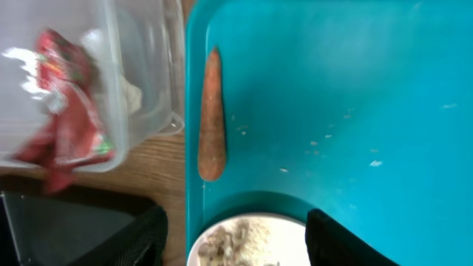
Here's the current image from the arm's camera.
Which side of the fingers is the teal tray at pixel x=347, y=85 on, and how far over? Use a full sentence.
The side offset from the fingertips to the teal tray at pixel x=347, y=85 works out to 9.7 cm to the right.
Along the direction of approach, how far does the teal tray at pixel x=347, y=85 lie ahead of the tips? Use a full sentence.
The fingertips would draw level with the teal tray at pixel x=347, y=85 after a forward move of 13.4 cm.
